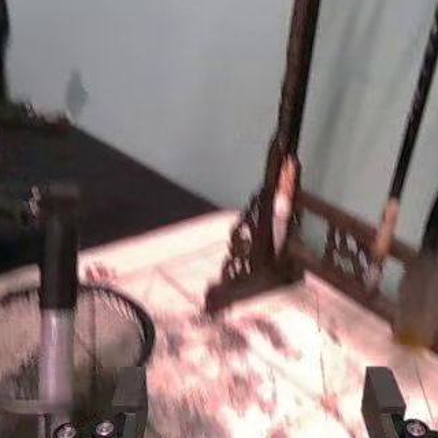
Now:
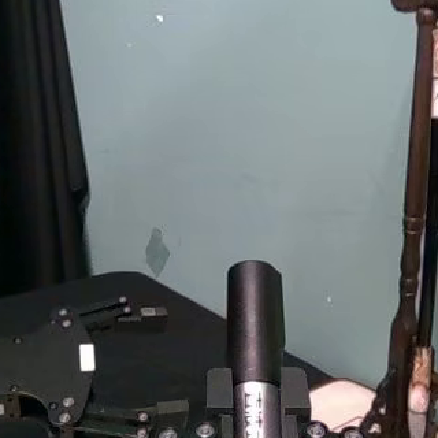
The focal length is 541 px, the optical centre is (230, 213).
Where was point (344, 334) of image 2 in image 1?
[240, 172]
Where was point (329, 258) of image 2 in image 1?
[233, 100]
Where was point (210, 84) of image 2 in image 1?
out of view
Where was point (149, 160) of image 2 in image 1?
out of view
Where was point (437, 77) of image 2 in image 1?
out of view
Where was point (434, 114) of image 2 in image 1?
out of view
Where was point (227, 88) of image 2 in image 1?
out of view
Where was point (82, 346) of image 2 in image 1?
out of view
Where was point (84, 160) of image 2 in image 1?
out of view
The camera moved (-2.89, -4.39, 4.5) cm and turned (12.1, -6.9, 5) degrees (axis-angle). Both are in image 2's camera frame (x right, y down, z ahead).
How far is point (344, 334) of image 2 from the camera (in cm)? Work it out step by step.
Match in image 1: (240, 172)
Lens distortion: small
Without the rotation = (240, 172) rotated by (-12.1, 6.9, -5) degrees = (307, 283)
Shift in y = 283 - 334 = -51 px
Pixels from centre = 283 - 213 = 70 px
Depth = (focal length * move down - pixels from centre * move ahead) / shift = (541 * (-4.39) - 70 * 4.5) / (-51) = (-2374.99 - 315) / (-51) = -2689.99 / (-51) = 52.7 cm
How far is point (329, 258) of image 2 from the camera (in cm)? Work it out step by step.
Match in image 1: (233, 100)
Lens distortion: small
Without the rotation = (233, 100) rotated by (-12.1, 6.9, -5) degrees = (293, 213)
Shift in y = 213 - 258 = -45 px
Pixels from centre = 213 - 213 = 0 px
Depth = (focal length * move down - pixels from centre * move ahead) / shift = (541 * (-4.39) - 0 * 4.5) / (-45) = (-2374.99 - 0) / (-45) = -2374.99 / (-45) = 52.8 cm
